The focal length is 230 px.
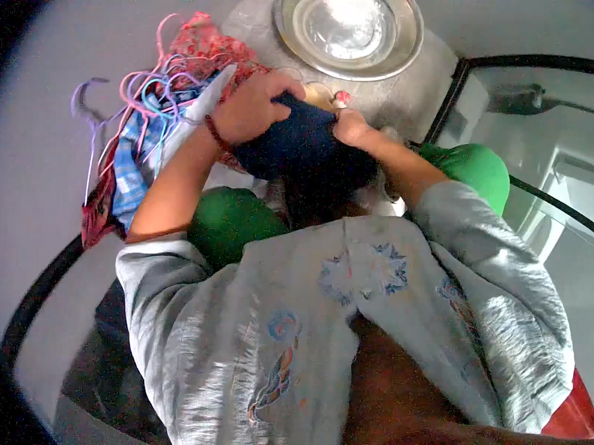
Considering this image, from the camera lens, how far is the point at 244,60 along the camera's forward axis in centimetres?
43.5

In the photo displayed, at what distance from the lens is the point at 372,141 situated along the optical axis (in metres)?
0.331

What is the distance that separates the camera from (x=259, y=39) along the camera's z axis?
48.3 cm

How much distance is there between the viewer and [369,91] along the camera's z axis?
1.860 ft

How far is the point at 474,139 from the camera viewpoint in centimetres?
60.0

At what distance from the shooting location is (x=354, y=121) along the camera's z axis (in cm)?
35.8

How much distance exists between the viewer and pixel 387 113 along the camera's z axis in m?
0.593
